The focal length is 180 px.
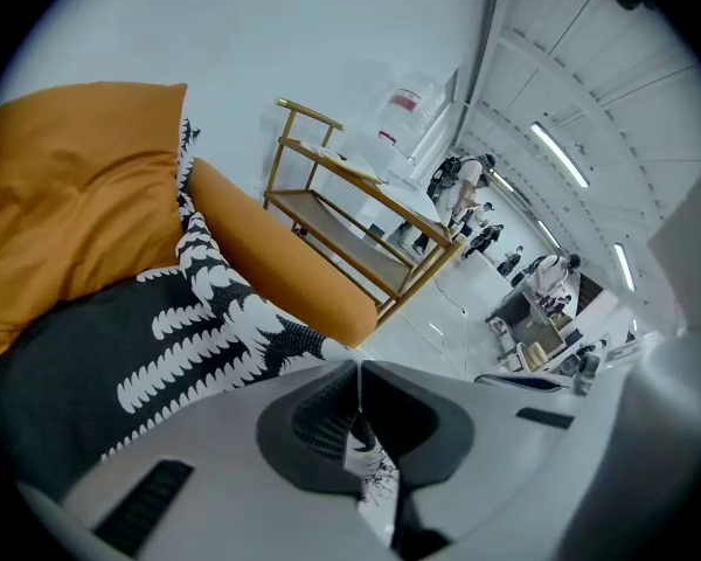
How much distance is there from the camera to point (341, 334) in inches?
10.36

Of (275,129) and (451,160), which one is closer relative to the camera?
(275,129)

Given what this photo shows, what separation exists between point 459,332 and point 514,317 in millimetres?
1520

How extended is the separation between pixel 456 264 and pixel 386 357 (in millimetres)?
3261

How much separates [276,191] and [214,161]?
261 millimetres

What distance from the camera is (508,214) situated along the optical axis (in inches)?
121.76

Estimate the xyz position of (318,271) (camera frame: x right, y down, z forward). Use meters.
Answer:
(-0.051, -0.014, 0.280)

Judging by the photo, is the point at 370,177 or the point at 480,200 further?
the point at 480,200

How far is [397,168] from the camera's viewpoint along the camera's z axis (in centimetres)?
87.3

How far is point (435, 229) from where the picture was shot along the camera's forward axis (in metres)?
0.410

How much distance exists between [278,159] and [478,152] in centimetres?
575.6

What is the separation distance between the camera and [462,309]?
6.521ft

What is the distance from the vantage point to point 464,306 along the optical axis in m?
2.072

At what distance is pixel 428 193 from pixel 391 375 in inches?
93.77

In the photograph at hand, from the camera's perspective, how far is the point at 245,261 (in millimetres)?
285

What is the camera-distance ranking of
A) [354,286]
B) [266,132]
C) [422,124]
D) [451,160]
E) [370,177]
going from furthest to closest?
[451,160], [422,124], [266,132], [370,177], [354,286]

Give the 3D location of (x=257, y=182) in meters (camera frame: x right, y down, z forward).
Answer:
(-0.394, -0.407, 0.641)

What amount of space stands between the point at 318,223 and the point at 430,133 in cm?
311.1

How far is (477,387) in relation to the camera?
62mm

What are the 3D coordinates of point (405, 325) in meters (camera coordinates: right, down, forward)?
(0.394, 0.324, 1.208)

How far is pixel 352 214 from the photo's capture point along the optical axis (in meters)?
0.981

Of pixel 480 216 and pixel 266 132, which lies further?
pixel 480 216

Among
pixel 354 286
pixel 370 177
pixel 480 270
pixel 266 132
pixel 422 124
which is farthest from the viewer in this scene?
pixel 480 270
